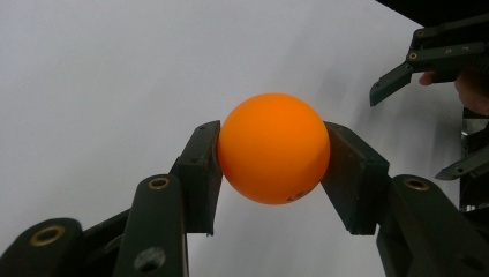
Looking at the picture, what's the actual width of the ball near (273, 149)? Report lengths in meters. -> 0.041m
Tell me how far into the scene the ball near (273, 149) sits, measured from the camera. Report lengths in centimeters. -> 8.4cm
